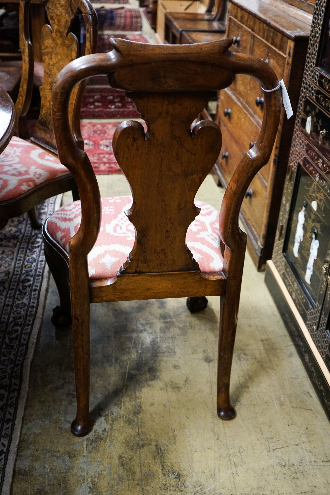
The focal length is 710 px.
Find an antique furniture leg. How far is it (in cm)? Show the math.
Location: (228, 327)
Opposite edges: (221, 418), (242, 232)
Size in pixels = √((242 − 221)² + (418 − 232)²) = 187 px
Real size ≈ 44.3 cm
Depth = focal length × real size / size in pixels = 710 × 44.3 / 187 = 168.2 cm
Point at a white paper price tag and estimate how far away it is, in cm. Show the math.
Location: (286, 100)
Opposite edges: (281, 79), (289, 118)
Size in pixels = √((289 − 281)² + (118 − 79)²) = 40 px
Real size ≈ 7.9 cm
Depth = focal length × real size / size in pixels = 710 × 7.9 / 40 = 140.2 cm
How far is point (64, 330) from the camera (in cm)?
206.2
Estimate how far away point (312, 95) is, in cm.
185.5
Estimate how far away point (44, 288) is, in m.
2.222
